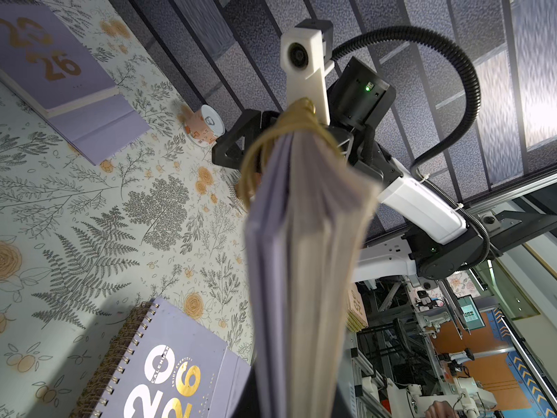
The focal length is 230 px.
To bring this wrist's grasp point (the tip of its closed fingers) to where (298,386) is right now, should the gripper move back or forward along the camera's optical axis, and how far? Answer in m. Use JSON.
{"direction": "back", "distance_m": 0.033}

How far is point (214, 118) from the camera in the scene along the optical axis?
0.585 metres

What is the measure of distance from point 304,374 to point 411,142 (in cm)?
73.3

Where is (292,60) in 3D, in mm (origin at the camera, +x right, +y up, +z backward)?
(13, 127, -212)

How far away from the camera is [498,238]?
25.44 inches

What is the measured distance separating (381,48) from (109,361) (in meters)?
0.728

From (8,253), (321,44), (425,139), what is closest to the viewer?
(321,44)

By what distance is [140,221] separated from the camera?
383 millimetres

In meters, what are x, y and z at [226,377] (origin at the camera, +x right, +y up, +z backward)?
(-0.076, -0.232, -0.348)

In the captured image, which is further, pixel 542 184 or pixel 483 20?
pixel 542 184

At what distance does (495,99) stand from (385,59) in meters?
0.298

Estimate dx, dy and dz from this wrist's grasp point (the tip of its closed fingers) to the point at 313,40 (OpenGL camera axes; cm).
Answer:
(2.6, 18.0, -9.6)

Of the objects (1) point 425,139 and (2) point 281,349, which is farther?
(1) point 425,139

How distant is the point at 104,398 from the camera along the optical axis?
22.8cm

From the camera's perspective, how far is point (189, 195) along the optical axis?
19.48 inches

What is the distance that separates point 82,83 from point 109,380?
0.396m

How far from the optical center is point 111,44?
1.570 ft

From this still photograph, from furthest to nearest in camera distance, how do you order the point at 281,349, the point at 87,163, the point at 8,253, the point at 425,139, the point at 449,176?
the point at 449,176
the point at 425,139
the point at 87,163
the point at 8,253
the point at 281,349

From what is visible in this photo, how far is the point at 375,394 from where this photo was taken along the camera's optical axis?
851mm

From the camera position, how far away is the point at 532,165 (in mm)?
644

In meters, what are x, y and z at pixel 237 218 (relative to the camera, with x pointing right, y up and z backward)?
(-0.103, -0.024, -0.605)

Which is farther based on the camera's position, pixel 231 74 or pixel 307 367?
pixel 231 74

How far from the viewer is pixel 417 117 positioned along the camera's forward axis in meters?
0.618

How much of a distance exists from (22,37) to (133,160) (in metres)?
0.191

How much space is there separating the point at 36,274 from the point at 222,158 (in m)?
0.240

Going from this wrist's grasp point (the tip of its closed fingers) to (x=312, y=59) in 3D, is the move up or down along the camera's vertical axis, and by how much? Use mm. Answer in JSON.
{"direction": "up", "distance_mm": 170}

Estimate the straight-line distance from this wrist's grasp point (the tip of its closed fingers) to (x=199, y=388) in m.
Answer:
0.288
